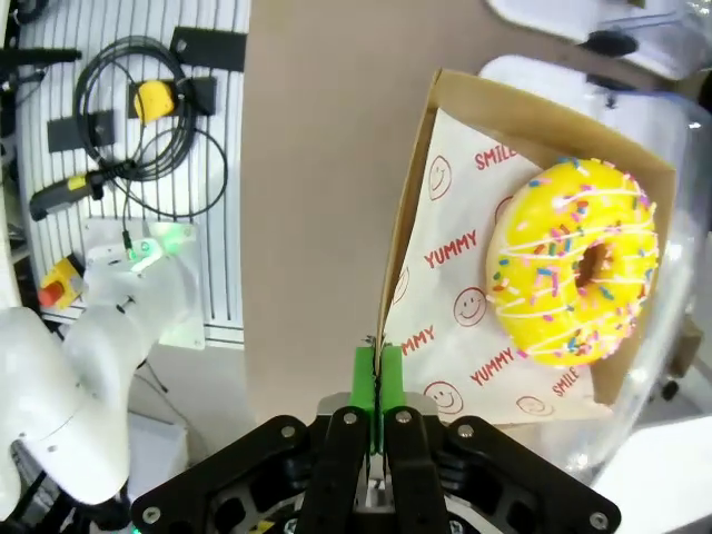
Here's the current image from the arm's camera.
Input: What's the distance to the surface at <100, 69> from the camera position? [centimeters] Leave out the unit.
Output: 48.4
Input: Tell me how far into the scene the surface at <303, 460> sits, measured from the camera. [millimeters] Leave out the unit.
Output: 99
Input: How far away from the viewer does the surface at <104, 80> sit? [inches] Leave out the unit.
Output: 20.2
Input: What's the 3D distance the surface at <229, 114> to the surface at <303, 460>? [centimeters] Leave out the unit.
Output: 55.6
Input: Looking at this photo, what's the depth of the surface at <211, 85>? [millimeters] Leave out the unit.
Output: 517
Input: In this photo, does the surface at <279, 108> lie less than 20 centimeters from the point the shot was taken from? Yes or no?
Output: no
